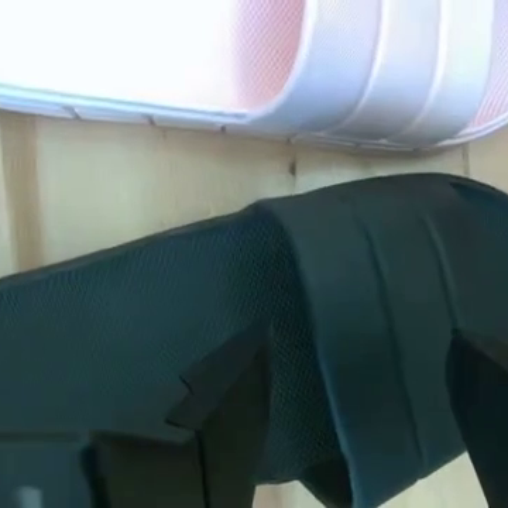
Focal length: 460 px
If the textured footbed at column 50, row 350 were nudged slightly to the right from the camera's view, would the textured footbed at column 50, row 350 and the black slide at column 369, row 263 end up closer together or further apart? Closer together.
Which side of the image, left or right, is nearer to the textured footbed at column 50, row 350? Left.
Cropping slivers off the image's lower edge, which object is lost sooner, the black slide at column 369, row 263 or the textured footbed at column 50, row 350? The textured footbed.
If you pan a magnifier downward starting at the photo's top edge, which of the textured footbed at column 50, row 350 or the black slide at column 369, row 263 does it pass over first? The black slide.
